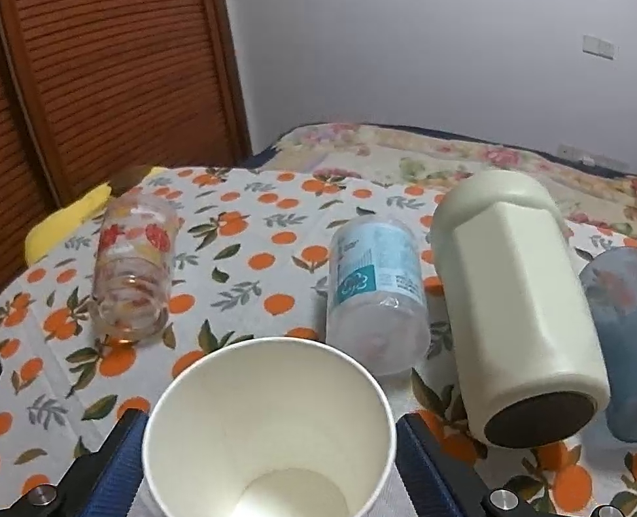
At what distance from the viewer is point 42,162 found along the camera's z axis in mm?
676

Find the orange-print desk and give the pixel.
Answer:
(610, 470)

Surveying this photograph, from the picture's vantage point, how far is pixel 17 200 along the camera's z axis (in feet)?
2.17

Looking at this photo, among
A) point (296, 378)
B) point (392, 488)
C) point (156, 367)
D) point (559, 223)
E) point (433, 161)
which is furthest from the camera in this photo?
point (433, 161)

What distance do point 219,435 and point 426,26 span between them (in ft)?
6.88

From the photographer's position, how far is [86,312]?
0.27 m

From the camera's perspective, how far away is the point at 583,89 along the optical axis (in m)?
1.58

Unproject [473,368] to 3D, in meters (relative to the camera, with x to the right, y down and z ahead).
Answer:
(0.069, 0.046, 0.162)

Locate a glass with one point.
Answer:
(135, 283)

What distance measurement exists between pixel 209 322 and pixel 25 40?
0.77m

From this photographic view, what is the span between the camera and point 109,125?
831 millimetres

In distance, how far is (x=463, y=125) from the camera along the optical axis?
1.96 m

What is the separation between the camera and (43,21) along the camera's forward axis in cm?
58.9

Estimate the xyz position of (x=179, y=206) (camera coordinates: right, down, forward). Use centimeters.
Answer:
(-14.3, -5.7, 40.2)

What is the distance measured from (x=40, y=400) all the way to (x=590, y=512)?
0.33m

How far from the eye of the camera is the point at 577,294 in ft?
0.51

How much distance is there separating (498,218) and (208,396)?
161 millimetres

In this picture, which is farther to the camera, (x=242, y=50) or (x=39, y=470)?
(x=242, y=50)
